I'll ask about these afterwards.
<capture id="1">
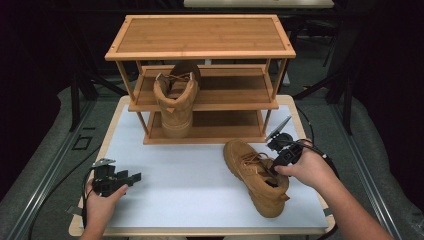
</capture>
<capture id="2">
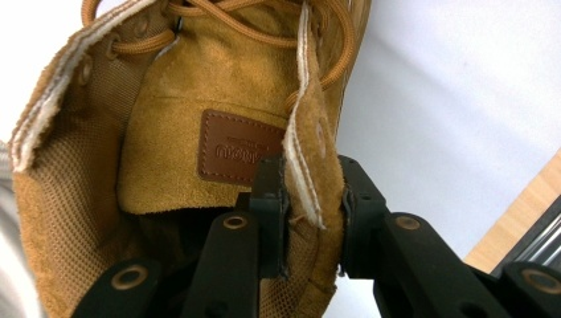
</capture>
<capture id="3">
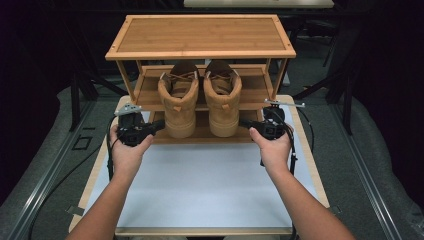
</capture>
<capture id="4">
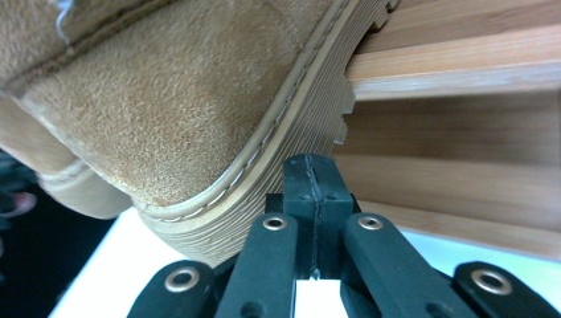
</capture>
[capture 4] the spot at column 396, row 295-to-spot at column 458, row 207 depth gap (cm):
21
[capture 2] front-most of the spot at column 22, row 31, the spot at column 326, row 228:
spot at column 326, row 228
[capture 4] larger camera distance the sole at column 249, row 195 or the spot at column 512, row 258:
spot at column 512, row 258
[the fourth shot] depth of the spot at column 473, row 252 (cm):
24
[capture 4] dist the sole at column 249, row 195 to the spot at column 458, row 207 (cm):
23
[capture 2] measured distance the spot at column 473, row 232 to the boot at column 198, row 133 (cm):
23
